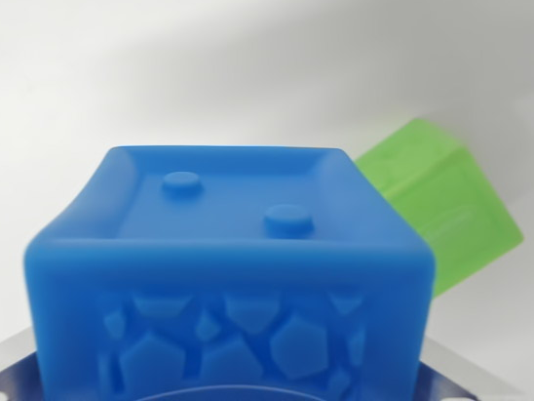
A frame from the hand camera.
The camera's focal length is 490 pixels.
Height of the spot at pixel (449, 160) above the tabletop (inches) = 2.0
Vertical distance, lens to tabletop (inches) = 9.7
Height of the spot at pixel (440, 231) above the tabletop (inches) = 1.9
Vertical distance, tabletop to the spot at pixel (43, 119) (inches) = 0.0
